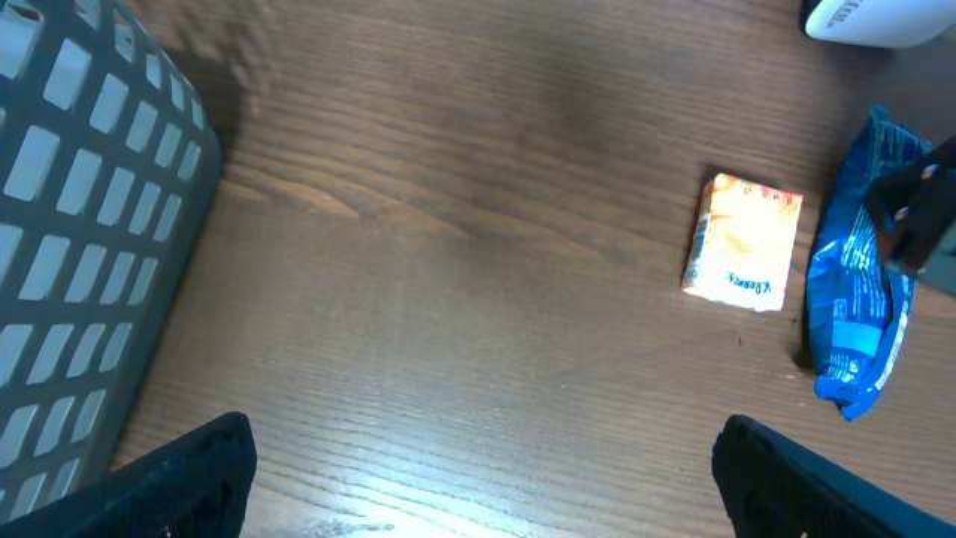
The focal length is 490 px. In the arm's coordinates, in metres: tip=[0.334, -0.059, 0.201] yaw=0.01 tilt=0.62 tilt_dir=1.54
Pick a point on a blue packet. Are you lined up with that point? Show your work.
Blue packet: at (858, 293)
Spot straight below the gripper: (468, 380)
Error right in the picture ≈ 0.236 m
Error up in the picture ≈ 0.056 m
Picture right, in the arm's axes = (cos(yaw), sin(yaw)) = (cos(0.01), sin(0.01)) = (1.000, 0.010)
Picture up, in the arm's axes = (-sin(yaw), cos(yaw)) = (-0.010, 1.000)
Move = error right × picture right + error up × picture up = 0.236 × (1.000, 0.010) + 0.056 × (-0.010, 1.000) = (0.235, 0.058) m
Target = tip + move = (0.334, -0.059) + (0.235, 0.058) = (0.569, -0.001) m
Length of the move = √(0.235² + 0.058²) = 0.242 m
Lined up (within 0.02 m)? 0.242 ≥ 0.02, so no
